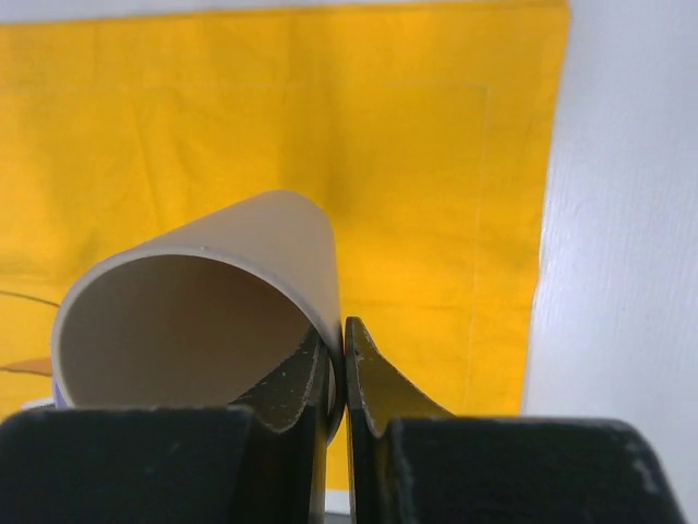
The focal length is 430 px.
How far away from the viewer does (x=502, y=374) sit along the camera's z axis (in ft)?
1.07

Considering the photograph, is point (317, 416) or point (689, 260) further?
point (689, 260)

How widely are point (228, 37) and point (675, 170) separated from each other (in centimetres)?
29.8

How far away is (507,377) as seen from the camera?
327 millimetres

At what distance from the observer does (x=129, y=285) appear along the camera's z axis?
0.523 feet

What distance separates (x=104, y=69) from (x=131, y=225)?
11.1cm

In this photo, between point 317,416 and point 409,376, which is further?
point 409,376

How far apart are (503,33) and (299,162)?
0.491ft

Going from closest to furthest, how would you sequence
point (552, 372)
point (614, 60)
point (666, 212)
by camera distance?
point (614, 60) → point (666, 212) → point (552, 372)

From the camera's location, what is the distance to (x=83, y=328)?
0.446ft

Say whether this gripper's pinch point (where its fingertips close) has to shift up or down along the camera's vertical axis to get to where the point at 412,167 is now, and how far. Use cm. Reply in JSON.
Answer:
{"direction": "up", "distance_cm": 8.6}

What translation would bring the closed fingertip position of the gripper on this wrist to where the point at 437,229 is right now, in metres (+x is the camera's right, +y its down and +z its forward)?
(0.066, -0.045, 0.149)

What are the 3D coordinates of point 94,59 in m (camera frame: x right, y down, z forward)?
(-0.176, -0.143, 0.293)

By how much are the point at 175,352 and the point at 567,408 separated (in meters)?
0.30

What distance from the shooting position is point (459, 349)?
0.33 metres

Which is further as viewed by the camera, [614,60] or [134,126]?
[134,126]

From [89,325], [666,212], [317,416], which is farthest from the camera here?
[666,212]

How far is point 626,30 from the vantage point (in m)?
0.25

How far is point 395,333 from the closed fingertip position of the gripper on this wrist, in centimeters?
18.7

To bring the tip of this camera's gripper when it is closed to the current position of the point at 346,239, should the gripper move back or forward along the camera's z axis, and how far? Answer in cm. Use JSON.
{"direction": "forward", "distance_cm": 16.1}

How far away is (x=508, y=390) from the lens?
0.33 m

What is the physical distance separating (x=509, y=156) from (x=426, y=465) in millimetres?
276

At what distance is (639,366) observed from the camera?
312mm

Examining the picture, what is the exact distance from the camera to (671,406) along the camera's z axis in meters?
0.32

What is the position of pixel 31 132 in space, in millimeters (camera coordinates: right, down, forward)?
(-239, -100, 317)

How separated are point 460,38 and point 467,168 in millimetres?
78

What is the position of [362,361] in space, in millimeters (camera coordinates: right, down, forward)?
(3, 23, 101)
